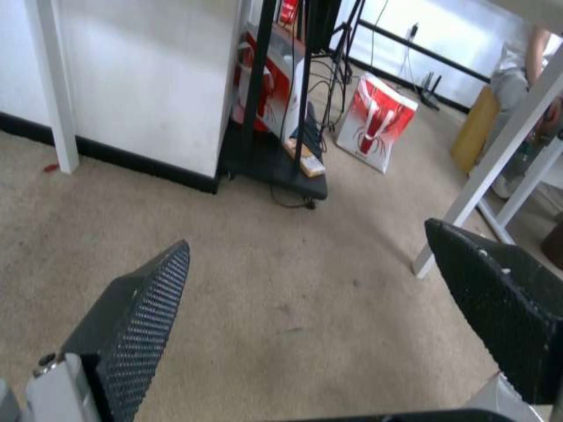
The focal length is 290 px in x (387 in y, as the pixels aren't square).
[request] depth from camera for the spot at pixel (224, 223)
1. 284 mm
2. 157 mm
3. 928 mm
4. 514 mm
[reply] 3. 928 mm
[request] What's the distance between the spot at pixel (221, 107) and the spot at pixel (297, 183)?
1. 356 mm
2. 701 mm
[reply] 1. 356 mm
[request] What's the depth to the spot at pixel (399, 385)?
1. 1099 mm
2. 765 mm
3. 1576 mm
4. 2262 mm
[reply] 2. 765 mm
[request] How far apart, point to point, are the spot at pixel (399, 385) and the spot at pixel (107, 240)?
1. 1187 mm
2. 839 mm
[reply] 2. 839 mm
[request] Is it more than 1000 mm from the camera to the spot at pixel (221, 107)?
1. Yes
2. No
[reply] 2. No
